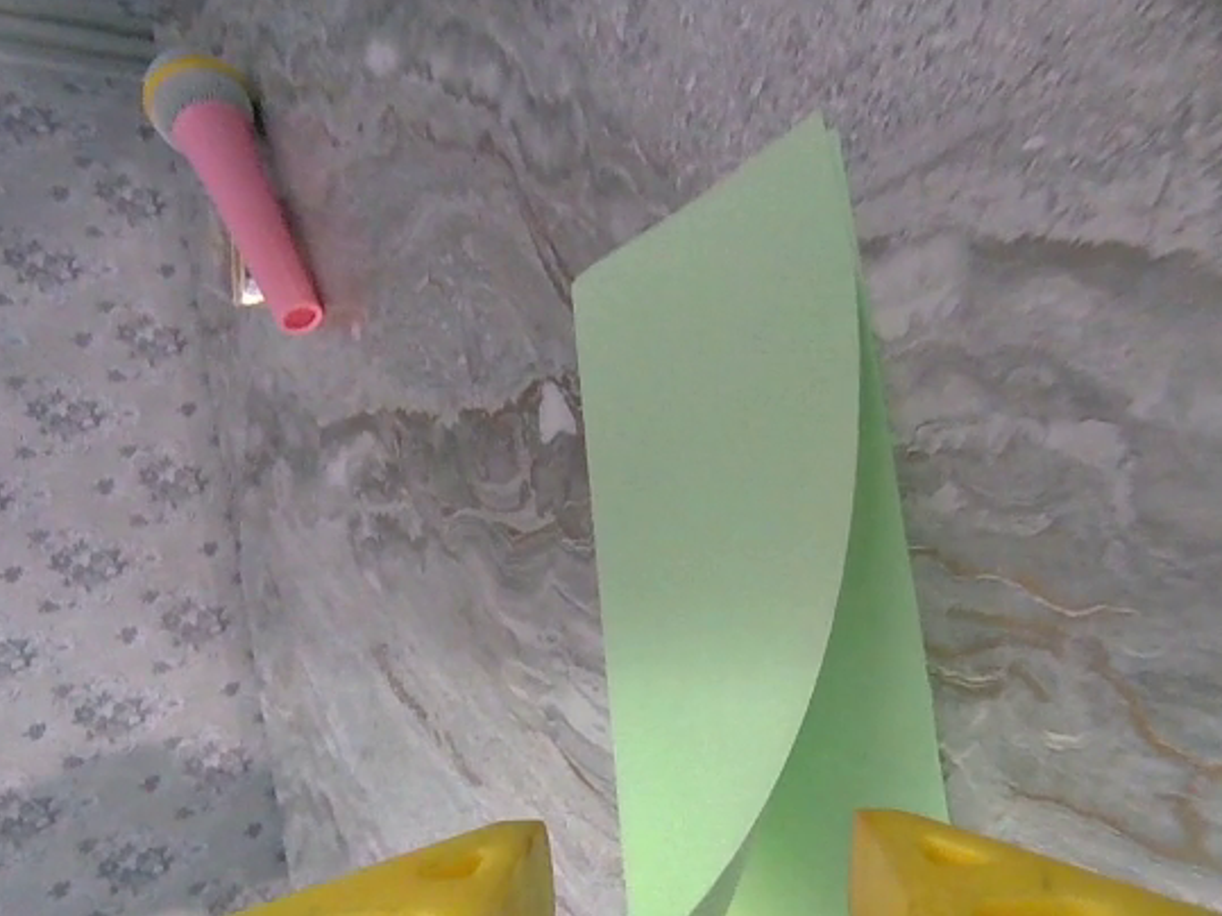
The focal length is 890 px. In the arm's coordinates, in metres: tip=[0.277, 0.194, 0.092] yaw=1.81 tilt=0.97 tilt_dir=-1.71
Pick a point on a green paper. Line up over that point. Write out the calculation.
Green paper: pixel (762, 629)
Going straight down, the gripper lands at: (1101, 700)
Gap right in the picture ≈ -0.079 m
Gap up in the picture ≈ -0.002 m
Picture right, in the arm's axes = (cos(yaw), sin(yaw)) = (cos(1.81), sin(1.81)) = (-0.237, 0.972)
Picture up, in the arm's axes = (-sin(yaw), cos(yaw)) = (-0.972, -0.237)
Move = gap right × picture right + gap up × picture up = -0.079 × (-0.237, 0.972) + (-0.002) × (-0.972, -0.237) = (0.021, -0.076) m
Target = tip + move = (0.277, 0.194) + (0.021, -0.076) = (0.298, 0.118) m
Length of the move = √(0.021² + (-0.076)²) = 0.079 m
Lined up before the move (within 0.02 m)? 0.079 ≥ 0.02, so no
